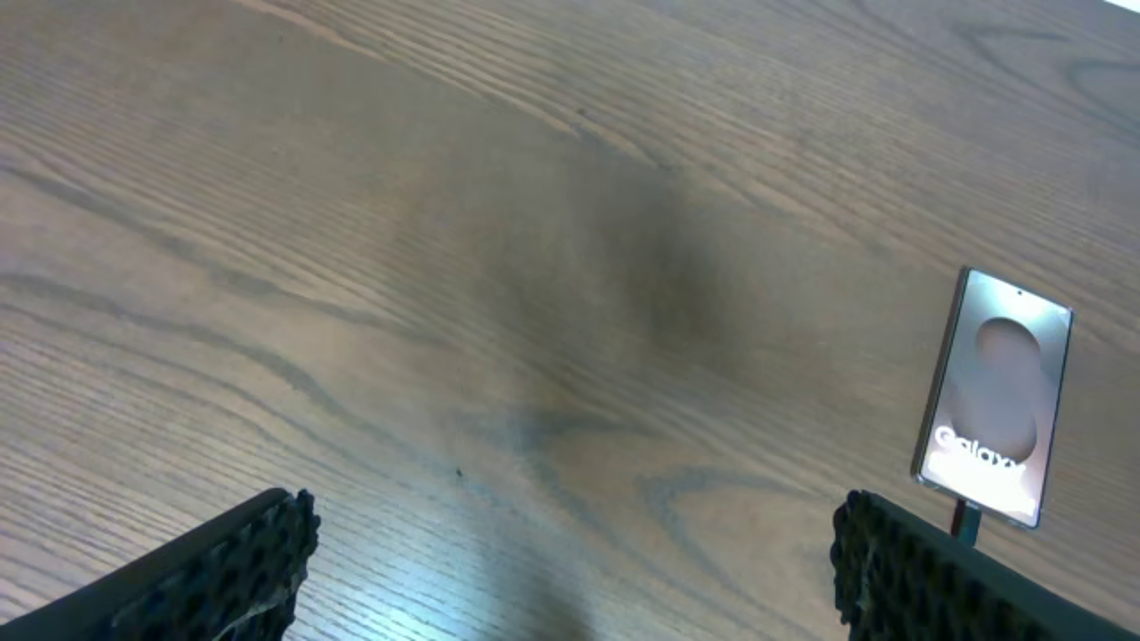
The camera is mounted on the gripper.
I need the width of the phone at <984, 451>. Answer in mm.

about 87 mm

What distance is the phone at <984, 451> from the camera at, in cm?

about 37.2 cm

